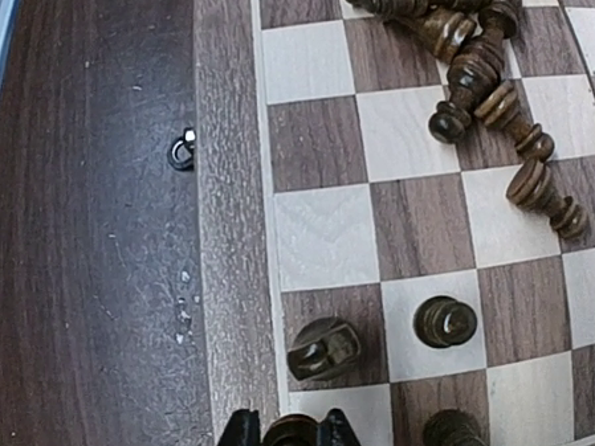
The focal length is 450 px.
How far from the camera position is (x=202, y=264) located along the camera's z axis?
138 millimetres

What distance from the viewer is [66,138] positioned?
0.589 ft

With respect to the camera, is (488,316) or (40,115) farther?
(40,115)

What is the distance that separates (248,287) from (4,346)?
123 millimetres

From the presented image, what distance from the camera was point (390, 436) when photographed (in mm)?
123

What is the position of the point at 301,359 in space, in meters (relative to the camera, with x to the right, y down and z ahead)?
(0.001, 0.030, 0.095)

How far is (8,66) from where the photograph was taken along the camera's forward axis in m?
0.192

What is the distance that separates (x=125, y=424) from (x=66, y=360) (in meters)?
0.035

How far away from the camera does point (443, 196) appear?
134mm

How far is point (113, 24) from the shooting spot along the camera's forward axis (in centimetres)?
18.8

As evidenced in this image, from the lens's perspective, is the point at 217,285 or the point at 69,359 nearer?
the point at 217,285

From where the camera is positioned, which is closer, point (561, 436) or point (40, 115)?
point (561, 436)

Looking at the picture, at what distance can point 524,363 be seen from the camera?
0.122 meters

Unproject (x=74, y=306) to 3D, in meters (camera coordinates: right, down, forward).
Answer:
(-0.090, 0.035, 0.166)

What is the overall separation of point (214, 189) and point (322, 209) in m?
0.035

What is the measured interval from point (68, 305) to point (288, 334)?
97 mm

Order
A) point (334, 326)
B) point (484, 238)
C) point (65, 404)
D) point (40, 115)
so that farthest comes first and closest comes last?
point (40, 115), point (65, 404), point (484, 238), point (334, 326)

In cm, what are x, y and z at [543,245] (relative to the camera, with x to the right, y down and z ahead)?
(7.7, 0.8, 12.7)

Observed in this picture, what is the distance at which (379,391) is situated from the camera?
126 millimetres

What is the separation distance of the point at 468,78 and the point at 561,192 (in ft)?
0.160

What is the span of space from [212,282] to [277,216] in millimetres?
29

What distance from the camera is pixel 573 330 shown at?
0.121 m

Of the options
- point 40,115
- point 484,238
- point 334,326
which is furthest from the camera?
point 40,115
